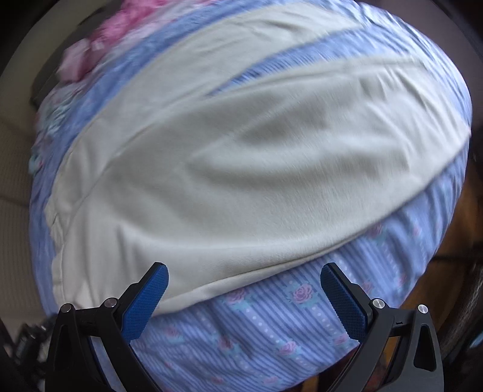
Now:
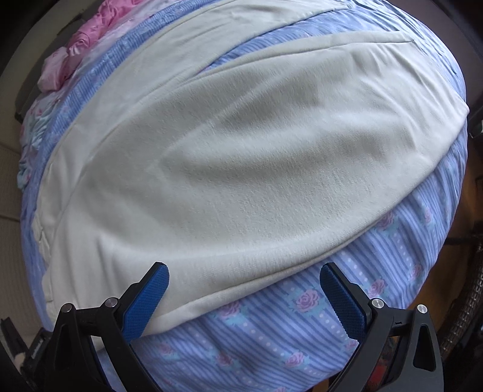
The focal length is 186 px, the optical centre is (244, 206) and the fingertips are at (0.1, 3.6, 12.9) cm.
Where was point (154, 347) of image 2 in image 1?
[160, 330]
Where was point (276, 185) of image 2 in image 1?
[283, 194]
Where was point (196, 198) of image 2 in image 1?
[215, 199]
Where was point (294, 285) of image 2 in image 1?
[292, 279]
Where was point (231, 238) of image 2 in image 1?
[243, 234]
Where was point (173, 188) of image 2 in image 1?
[195, 189]
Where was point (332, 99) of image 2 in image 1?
[337, 123]
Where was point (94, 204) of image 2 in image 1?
[118, 196]
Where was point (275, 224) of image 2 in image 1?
[280, 226]
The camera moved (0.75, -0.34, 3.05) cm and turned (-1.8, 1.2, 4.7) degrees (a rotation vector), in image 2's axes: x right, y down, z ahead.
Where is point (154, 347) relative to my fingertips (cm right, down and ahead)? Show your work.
Match in image 1: (160, 330)
Lens distortion: too large to triangulate
Estimated depth: about 14.2 cm
Right of the camera: about -9.9 cm
Down from the camera: about 15.6 cm
Offset = (right, down, depth) - fingertips = (-9.9, 15.6, 14.2) - (0.1, 3.6, 12.9) = (-10.0, 12.0, 1.3) cm
Is that point where the fingertips would close? no
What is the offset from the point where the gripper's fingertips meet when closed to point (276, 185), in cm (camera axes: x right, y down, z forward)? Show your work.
Match in image 1: (283, 194)
Lens distortion: small
Corrected for the turn = (283, 194) rotated by (1.8, -1.2, -4.7) degrees = (278, 185)
Disparity in x = 278 - 276 = 2 px, too small to triangulate
Estimated depth: about 14.6 cm
Right of the camera = (x - centre x) * depth / focal length = (276 - 244) * 14.6 / 186 = 2.5 cm
Down from the camera = (y - centre y) * depth / focal length = (185 - 206) * 14.6 / 186 = -1.6 cm
Offset = (right, down, depth) - fingertips = (2.5, -1.6, 14.6) - (0.1, 3.6, 12.9) = (2.4, -5.2, 1.7) cm
Is that point where the fingertips would close? no
